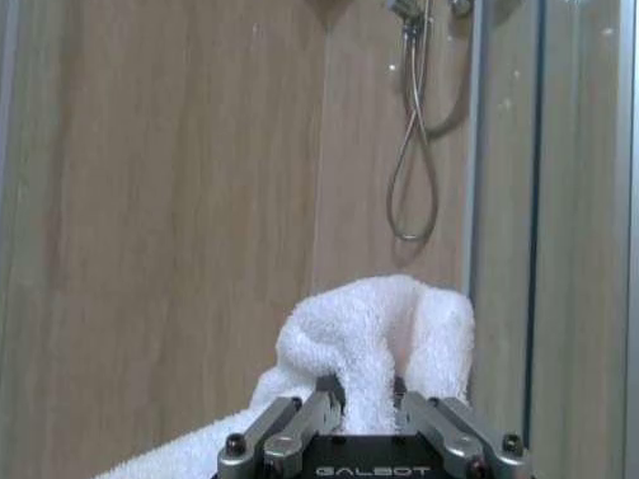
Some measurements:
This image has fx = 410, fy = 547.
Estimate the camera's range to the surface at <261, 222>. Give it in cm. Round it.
Maybe 120 centimeters.
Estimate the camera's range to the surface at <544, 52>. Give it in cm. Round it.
Maybe 84 centimeters.
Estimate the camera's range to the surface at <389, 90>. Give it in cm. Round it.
Maybe 114 centimeters.
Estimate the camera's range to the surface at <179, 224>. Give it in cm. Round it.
Maybe 105 centimeters.
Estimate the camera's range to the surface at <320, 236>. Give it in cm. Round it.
Maybe 127 centimeters.
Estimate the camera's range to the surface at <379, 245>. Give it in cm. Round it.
Maybe 110 centimeters.
